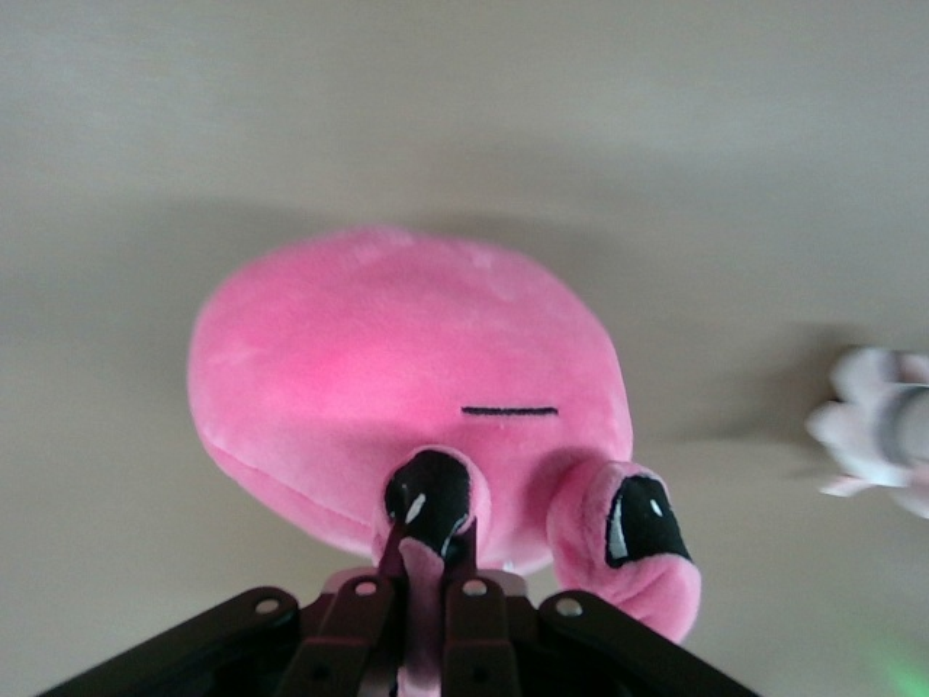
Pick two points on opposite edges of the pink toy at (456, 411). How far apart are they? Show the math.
True size: about 17.6 cm
Edges: (192, 347), (631, 454)
Size in the image = sqrt((631 - 192)^2 + (454 - 347)^2) = 452 px
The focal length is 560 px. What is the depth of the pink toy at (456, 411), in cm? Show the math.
Distance = focal length * true size / size in the image = 560 * 17.6 / 452 = 21.8 cm
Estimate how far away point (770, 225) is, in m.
0.438
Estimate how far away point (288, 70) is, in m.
0.338
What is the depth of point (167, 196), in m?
0.352
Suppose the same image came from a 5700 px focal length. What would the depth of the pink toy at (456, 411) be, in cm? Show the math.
Distance = focal length * true size / size in the image = 5700 * 17.6 / 452 = 221.9 cm
